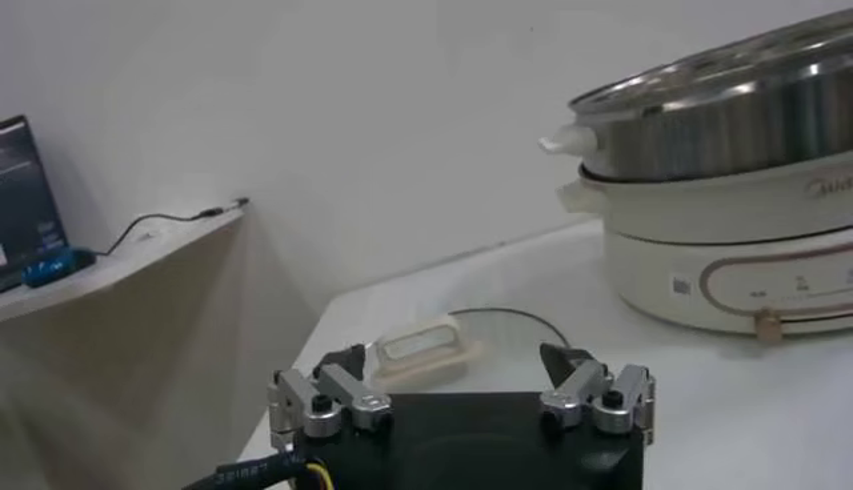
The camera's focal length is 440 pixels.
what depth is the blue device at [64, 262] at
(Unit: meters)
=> 0.539 m
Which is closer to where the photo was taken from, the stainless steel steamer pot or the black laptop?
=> the stainless steel steamer pot
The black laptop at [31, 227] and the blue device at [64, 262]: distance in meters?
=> 0.320 m
